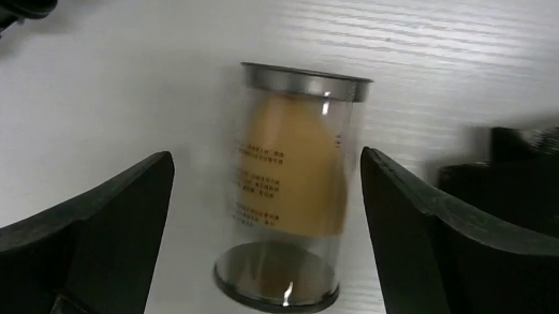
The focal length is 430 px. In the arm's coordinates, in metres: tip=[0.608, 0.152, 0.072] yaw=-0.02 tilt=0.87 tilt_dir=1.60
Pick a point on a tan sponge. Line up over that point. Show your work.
Tan sponge: at (290, 185)
Where the gripper would land: (266, 157)
Offset right in the image ≈ 0.009 m
Offset up in the image ≈ -0.008 m
Image right, in the arm's axes = (cos(yaw), sin(yaw)) = (cos(-0.02), sin(-0.02)) = (1.000, -0.020)
Image up, in the arm's axes = (-sin(yaw), cos(yaw)) = (0.020, 1.000)
Move = offset right × image right + offset up × image up = 0.009 × (1.000, -0.020) + (-0.008) × (0.020, 1.000) = (0.009, -0.008) m
Target = tip + move = (0.608, 0.152) + (0.009, -0.008) = (0.617, 0.144) m
Distance to move = √(0.009² + (-0.008)²) = 0.012 m
Lined up before the move (within 0.02 m)? 0.012 < 0.02, so yes
